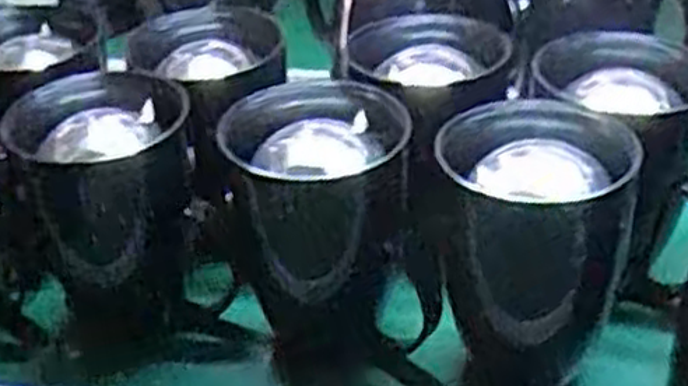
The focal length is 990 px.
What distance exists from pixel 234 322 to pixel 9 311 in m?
0.19

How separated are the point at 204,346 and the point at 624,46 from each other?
0.42 metres

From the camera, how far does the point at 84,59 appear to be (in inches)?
34.12

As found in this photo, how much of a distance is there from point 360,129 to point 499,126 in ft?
0.33

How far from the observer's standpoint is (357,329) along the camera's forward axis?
30.88 inches

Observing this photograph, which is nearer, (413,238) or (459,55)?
(413,238)

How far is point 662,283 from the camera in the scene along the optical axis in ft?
2.60

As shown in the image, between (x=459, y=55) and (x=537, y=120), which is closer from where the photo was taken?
(x=537, y=120)

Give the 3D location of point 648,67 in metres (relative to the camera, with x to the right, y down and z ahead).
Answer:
(0.246, -0.101, 0.798)

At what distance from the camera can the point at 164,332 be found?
81.9cm

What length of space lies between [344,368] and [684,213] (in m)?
0.29

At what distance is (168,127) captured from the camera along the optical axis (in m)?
0.69

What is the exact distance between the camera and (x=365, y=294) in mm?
769

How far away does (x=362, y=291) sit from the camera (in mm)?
769

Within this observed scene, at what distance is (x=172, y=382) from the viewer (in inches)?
31.83

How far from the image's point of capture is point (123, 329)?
82.1 cm

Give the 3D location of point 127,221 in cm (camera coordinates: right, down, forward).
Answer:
(-16.3, 2.2, 74.8)

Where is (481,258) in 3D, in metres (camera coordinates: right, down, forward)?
(0.099, 0.047, 0.709)

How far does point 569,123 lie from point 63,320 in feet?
1.44

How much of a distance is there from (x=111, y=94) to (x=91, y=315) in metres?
0.18
